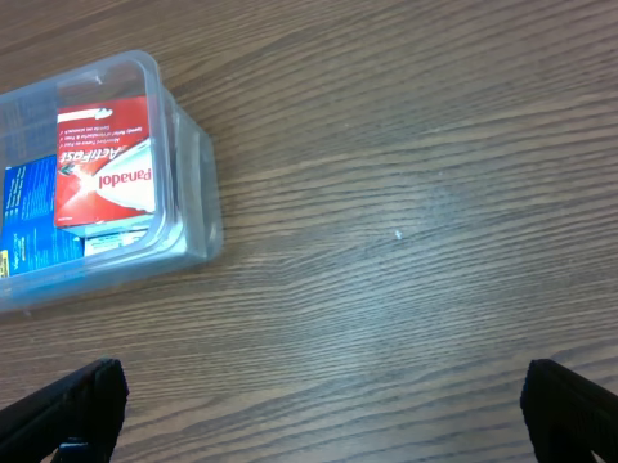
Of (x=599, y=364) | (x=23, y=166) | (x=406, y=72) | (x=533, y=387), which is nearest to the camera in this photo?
(x=533, y=387)

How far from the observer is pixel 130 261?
0.272m

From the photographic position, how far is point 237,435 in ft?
0.977

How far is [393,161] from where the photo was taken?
0.310 meters

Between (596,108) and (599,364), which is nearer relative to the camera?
(599,364)

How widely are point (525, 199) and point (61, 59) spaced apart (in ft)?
1.470

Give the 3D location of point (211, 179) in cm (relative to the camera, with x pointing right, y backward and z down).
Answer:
(-7.7, -33.4, -4.1)

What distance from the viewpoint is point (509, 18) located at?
0.310 m

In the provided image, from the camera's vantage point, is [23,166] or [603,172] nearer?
[603,172]

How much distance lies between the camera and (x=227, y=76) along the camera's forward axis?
14.35 inches

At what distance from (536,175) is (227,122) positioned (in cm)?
24.3

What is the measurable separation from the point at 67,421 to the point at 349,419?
235mm

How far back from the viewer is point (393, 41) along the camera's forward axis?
13.04 inches

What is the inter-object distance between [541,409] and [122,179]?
0.269 meters

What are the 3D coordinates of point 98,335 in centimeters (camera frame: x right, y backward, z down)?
(-17.1, -34.3, 8.5)

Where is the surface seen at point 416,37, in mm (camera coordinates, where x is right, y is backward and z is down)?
(85, -326, -153)

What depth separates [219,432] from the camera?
0.989 ft

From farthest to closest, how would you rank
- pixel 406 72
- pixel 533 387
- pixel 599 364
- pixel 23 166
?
pixel 23 166
pixel 406 72
pixel 599 364
pixel 533 387

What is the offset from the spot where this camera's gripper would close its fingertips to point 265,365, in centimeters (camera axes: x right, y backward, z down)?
(-3.3, -20.8, 6.3)

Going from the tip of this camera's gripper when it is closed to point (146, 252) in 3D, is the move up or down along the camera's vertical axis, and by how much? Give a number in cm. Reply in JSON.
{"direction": "up", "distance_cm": 2.1}

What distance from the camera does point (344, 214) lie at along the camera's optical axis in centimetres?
31.2

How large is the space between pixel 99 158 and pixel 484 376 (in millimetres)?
291

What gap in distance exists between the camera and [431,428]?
0.874ft

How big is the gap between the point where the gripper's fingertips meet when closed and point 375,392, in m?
0.204

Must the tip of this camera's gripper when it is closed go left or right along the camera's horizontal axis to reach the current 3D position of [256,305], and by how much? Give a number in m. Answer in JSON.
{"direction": "left", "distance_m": 0.041}

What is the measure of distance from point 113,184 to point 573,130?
0.314 meters

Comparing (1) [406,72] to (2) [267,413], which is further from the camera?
(1) [406,72]
